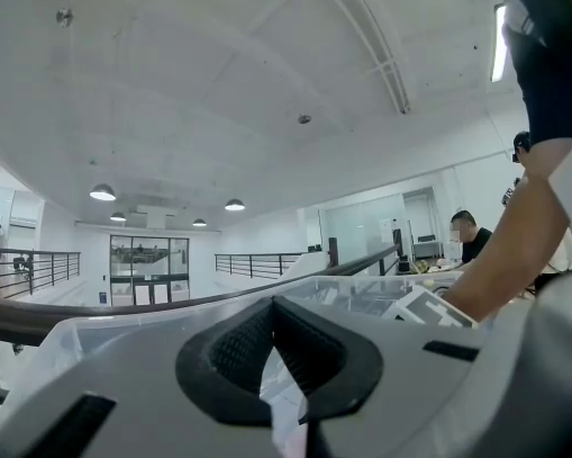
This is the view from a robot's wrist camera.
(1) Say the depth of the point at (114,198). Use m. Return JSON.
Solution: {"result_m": 2.3}
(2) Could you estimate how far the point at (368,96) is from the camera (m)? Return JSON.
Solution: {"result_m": 2.4}
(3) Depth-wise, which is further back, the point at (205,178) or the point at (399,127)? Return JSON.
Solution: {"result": "point at (205,178)"}
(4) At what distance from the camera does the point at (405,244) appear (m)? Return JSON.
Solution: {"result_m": 4.3}
